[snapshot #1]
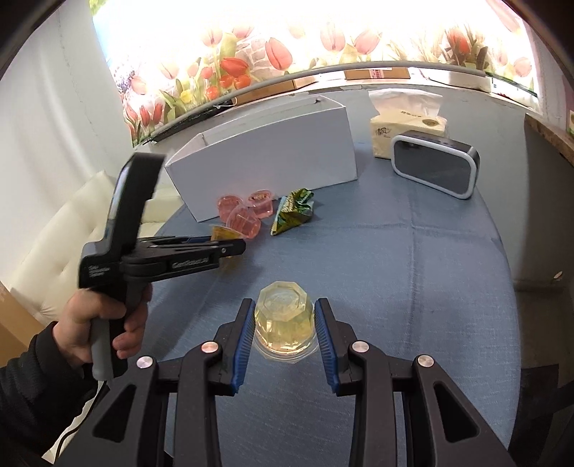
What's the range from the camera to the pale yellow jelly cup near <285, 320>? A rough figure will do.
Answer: approx. 11 centimeters
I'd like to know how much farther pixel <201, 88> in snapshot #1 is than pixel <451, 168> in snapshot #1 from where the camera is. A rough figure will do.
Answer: approx. 30 centimeters
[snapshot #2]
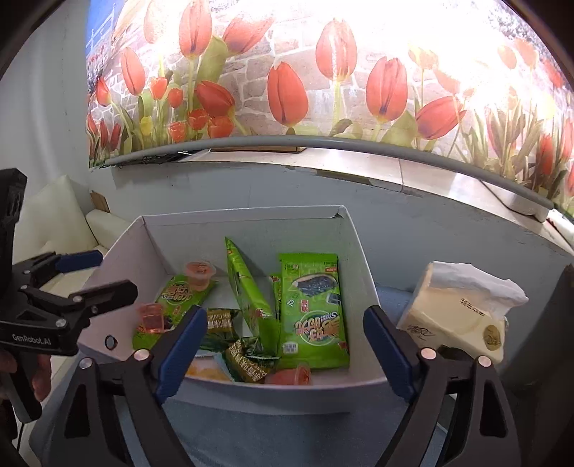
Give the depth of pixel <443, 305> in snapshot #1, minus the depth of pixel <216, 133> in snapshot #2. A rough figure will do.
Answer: -19 centimeters
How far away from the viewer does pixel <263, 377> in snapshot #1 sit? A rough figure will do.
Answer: approx. 16 centimeters
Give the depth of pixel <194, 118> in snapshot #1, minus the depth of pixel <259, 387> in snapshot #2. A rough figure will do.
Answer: 52 centimeters
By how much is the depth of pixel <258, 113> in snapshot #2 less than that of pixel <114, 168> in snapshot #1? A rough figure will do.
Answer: 78 centimeters
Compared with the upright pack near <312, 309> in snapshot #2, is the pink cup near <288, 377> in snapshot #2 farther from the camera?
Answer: no
